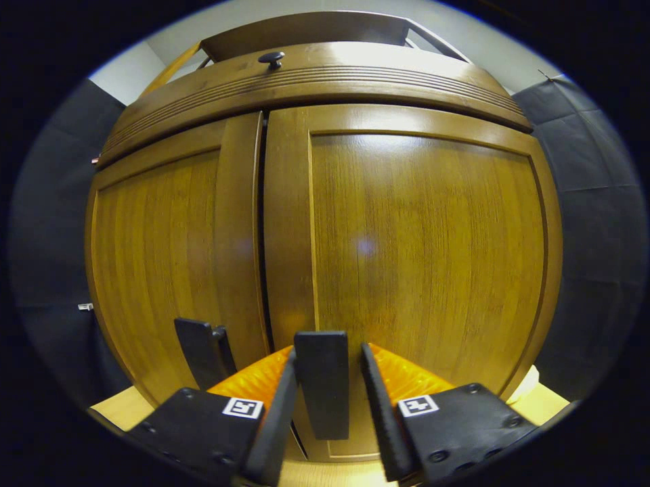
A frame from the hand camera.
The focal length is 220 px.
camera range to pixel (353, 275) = 14 cm
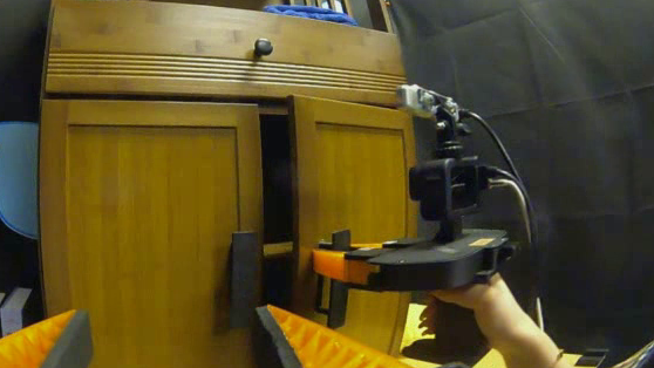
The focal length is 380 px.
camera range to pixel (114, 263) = 39 cm
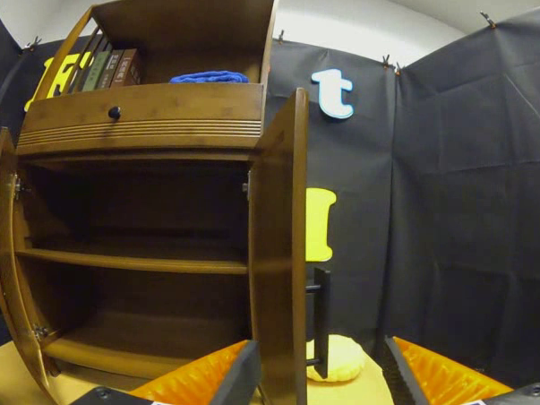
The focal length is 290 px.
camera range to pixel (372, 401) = 50 cm
